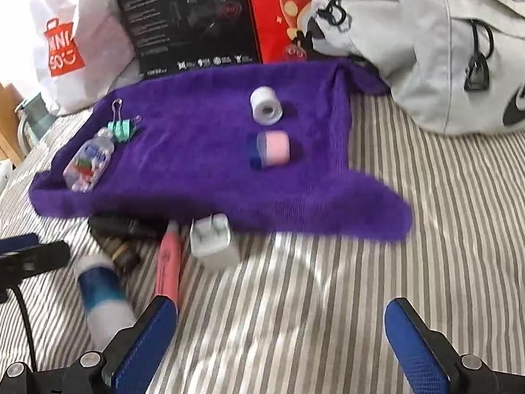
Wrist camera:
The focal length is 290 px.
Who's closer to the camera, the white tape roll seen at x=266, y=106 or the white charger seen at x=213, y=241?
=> the white charger
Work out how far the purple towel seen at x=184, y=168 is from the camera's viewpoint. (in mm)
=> 263 millimeters from the camera.
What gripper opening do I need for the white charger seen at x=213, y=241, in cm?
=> Around 3.0 centimeters across.
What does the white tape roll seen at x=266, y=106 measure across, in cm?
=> About 2.8 centimeters across.
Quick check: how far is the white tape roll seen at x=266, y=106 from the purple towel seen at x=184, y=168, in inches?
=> Roughly 3.9 inches.
